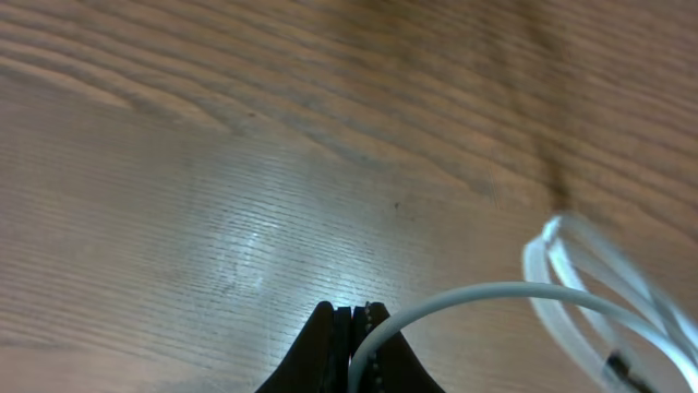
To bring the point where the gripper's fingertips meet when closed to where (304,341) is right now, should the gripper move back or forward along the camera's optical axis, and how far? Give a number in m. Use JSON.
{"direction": "back", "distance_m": 0.025}

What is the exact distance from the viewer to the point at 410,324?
26.5 cm

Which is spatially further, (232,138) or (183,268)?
(183,268)

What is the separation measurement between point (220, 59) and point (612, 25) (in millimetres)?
240

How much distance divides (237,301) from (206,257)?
1.55 inches

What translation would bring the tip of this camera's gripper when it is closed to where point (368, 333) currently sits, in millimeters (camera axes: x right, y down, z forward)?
(5, -4, -18)

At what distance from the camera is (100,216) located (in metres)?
0.234

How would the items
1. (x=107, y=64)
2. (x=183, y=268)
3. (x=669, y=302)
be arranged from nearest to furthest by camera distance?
(x=107, y=64) → (x=183, y=268) → (x=669, y=302)

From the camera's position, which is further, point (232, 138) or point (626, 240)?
point (626, 240)

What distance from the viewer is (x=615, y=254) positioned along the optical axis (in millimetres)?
256

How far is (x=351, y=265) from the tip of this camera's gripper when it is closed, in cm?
15.5

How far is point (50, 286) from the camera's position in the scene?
0.245m

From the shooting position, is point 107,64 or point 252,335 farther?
point 252,335

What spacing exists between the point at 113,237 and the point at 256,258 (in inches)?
3.81

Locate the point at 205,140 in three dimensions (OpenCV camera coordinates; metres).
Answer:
(-0.092, -0.036, 0.224)

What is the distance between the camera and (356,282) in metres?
0.253

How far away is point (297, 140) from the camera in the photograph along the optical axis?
0.226m

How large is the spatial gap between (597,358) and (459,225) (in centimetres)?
16.6

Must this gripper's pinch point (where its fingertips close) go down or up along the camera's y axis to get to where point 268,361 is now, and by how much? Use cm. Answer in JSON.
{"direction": "down", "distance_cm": 9.1}

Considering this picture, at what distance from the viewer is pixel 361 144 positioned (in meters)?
0.228

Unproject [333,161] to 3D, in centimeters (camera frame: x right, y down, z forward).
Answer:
(-1.2, -2.3, 23.0)

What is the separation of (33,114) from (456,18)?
26.5cm

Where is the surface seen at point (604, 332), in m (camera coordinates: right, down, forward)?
(0.197, 0.105, 0.273)

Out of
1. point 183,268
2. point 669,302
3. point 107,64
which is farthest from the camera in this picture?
point 669,302

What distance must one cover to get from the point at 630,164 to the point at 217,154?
10.87 inches

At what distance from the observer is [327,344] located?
0.071 metres

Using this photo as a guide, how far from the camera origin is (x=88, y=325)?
0.254 metres
